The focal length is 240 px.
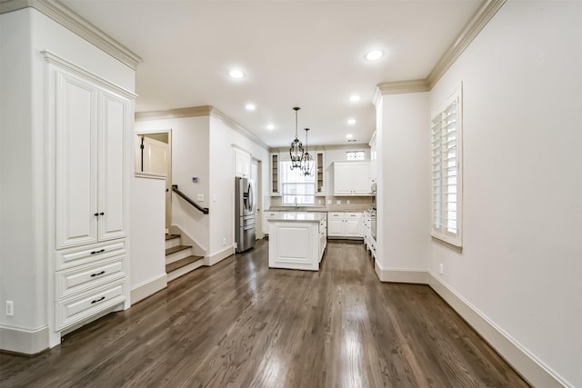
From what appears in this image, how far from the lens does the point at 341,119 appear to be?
511 centimetres

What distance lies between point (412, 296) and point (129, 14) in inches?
166

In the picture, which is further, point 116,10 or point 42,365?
point 116,10

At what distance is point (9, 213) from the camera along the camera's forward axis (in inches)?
76.5

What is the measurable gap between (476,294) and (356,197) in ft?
17.7

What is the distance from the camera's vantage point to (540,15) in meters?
1.52

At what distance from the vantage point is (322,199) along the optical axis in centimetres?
779

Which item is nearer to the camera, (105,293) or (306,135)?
(105,293)

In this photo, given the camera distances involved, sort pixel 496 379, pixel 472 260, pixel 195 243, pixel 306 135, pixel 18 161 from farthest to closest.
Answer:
pixel 306 135 → pixel 195 243 → pixel 472 260 → pixel 18 161 → pixel 496 379

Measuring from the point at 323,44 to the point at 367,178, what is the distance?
5.13m

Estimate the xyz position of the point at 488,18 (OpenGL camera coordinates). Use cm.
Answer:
(166, 147, -203)

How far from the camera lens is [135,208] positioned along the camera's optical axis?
287cm

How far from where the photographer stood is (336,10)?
2.08 metres

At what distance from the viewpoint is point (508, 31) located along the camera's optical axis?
181cm

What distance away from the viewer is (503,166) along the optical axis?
6.13 feet

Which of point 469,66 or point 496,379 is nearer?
point 496,379

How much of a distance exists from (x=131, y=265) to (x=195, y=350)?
1448 mm

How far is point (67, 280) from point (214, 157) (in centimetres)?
286

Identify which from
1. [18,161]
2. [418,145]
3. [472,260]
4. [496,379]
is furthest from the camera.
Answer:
[418,145]

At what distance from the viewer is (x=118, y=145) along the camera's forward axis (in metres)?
2.56

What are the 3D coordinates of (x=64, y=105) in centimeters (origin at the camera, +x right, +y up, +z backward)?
(-193, 75, -206)

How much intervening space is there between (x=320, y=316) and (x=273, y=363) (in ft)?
2.79

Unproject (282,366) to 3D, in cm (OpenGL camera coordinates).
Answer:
(-6, -124, -174)
